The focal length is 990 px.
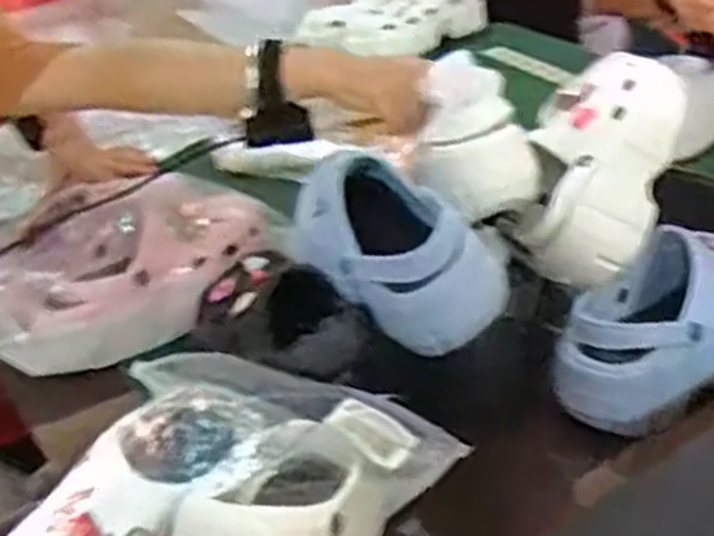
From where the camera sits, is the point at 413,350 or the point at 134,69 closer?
the point at 413,350

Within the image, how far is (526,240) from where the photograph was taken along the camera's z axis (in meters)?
0.83

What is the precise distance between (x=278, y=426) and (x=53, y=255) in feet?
1.25

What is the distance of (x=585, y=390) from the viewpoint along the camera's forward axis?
0.78m

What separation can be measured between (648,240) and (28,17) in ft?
4.25

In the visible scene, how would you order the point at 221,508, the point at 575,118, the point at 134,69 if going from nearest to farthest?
the point at 221,508, the point at 575,118, the point at 134,69

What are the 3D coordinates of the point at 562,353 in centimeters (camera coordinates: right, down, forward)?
(16.6, 6.9, 79.1)

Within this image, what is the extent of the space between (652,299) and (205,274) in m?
0.43

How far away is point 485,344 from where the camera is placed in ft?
2.73

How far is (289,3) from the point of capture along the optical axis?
210.9 centimetres

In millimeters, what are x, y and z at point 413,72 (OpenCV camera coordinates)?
(54, -185, 933)

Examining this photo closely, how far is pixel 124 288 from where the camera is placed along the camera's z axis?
0.91 meters

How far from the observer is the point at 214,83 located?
1139 mm

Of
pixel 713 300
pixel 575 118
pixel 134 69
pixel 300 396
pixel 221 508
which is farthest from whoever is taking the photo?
pixel 134 69

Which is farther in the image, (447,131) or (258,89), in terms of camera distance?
(258,89)

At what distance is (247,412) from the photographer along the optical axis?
676 millimetres

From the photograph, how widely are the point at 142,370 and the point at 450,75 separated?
0.36 metres

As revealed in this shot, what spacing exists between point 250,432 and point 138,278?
0.30 m

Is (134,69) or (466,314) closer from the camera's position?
(466,314)

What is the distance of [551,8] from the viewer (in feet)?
6.44

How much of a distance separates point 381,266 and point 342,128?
17.83 inches

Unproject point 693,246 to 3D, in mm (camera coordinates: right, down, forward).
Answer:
(276, -18, 800)

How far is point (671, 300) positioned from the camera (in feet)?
2.65
